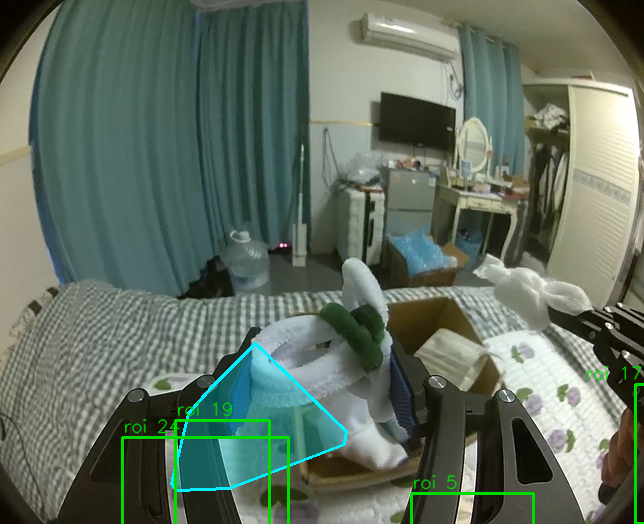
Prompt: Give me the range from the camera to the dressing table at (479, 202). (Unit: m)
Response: Approximately 1.66 m

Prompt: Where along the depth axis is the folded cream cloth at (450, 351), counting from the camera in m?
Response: Approximately 0.25 m

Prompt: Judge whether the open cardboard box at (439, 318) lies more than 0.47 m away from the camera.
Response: No

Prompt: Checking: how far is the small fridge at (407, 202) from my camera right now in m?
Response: Approximately 1.69 m

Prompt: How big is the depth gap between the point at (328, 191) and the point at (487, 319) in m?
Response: Approximately 1.57 m

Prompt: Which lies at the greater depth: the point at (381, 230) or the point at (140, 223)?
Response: The point at (381, 230)

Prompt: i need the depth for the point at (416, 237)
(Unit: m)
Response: Approximately 1.52 m

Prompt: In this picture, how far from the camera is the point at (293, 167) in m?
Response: Approximately 1.96 m

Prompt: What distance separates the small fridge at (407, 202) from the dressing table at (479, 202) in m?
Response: Approximately 0.66 m

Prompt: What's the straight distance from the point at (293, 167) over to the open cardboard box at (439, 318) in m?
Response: Approximately 1.93 m

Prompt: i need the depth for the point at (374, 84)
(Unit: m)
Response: Approximately 1.58 m

